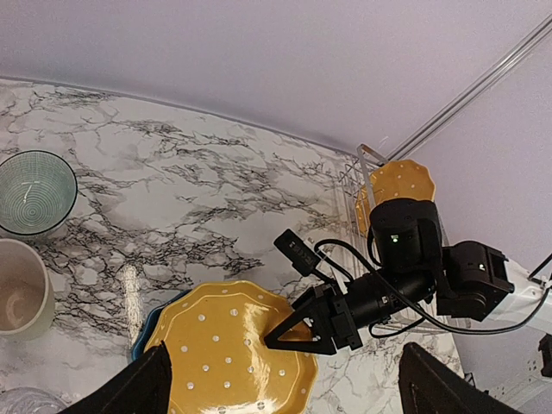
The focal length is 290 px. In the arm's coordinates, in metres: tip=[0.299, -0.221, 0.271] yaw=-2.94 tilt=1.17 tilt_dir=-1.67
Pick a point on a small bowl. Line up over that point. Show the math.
Small bowl: pixel (34, 191)
Where the gripper would land: (151, 379)
Error right in the picture ≈ -0.206 m
Error up in the picture ≈ 0.177 m
Picture right, in the arm's axes = (cos(yaw), sin(yaw)) = (cos(-2.94), sin(-2.94)) = (-0.980, -0.200)
Picture up, in the arm's axes = (-sin(yaw), cos(yaw)) = (0.200, -0.980)
Move = error right × picture right + error up × picture up = -0.206 × (-0.980, -0.200) + 0.177 × (0.200, -0.980) = (0.237, -0.132) m
Target = tip + move = (0.299, -0.221) + (0.237, -0.132) = (0.536, -0.353) m
Length of the move = √(0.237² + (-0.132)²) = 0.271 m
Lined up before the move (within 0.02 m)? 0.271 ≥ 0.02, so no
